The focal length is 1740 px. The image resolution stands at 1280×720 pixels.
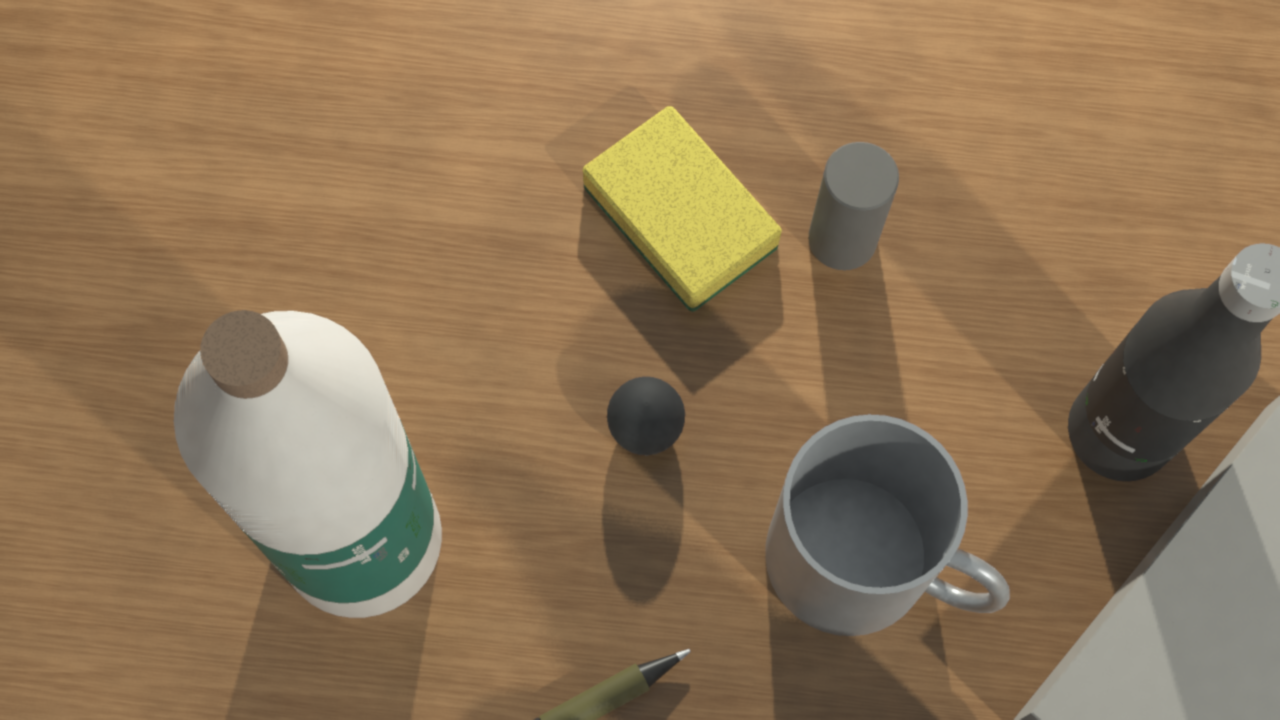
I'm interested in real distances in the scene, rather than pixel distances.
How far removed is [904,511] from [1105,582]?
114 mm

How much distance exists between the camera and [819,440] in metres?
0.85

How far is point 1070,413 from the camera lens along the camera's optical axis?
0.97m

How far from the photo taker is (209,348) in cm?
65.0

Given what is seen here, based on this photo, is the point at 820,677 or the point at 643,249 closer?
the point at 820,677

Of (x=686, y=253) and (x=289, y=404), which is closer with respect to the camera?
(x=289, y=404)

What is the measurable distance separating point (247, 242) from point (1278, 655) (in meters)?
0.60

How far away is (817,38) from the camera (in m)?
1.05

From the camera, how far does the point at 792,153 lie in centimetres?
102.1

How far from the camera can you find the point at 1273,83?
1038mm

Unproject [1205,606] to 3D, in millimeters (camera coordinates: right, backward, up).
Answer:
(286, -881, -125)

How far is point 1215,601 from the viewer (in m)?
0.88

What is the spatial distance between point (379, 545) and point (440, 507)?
13.6cm

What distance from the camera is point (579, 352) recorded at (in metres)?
0.98

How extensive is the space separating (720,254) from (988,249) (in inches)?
6.24

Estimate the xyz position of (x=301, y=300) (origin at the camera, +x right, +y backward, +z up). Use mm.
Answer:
(-192, -989, 34)

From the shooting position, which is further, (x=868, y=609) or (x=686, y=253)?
(x=686, y=253)
